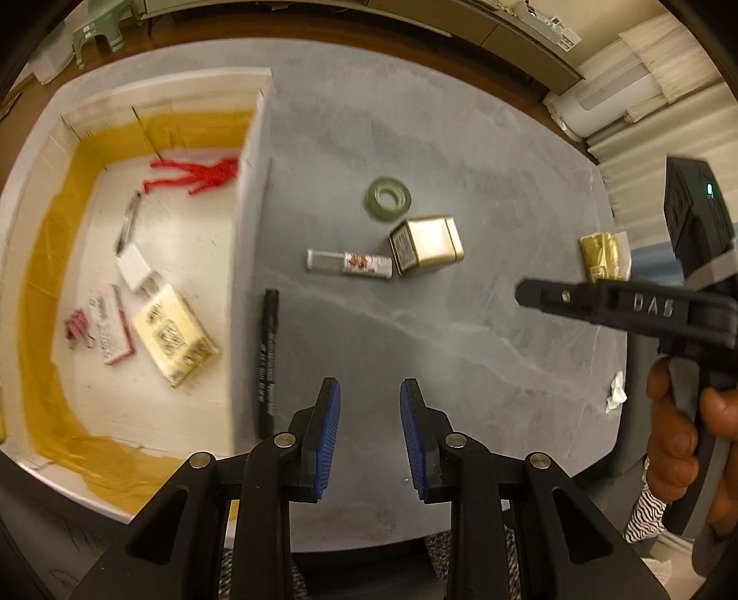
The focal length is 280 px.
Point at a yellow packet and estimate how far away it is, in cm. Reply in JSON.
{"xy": [175, 339], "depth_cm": 20.4}
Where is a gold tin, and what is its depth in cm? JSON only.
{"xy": [426, 245], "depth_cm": 23.6}
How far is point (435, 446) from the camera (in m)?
0.074
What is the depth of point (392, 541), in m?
0.251
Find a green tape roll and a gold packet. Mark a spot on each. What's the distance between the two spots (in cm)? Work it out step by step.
Green tape roll: at (389, 197), depth ≈ 29.0 cm
Gold packet: at (600, 256), depth ≈ 35.0 cm
Gap in the image plane ≈ 36.4 cm
Depth gap = 35.0 - 29.0 = 6.0 cm
Total distance = √(gap in the image plane² + depth gap²) = √(36.4² + 6.0²) = 36.9 cm
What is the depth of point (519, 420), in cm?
31.1
